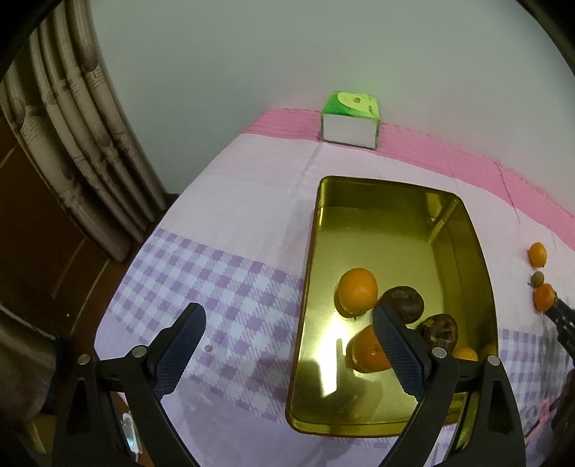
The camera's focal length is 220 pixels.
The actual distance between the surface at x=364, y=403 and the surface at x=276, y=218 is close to 21.6 cm.
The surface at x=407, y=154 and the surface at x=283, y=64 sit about 31.7 cm from each other.
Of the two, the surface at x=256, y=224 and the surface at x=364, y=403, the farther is the surface at x=256, y=224.
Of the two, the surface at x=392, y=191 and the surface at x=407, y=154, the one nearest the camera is the surface at x=392, y=191.
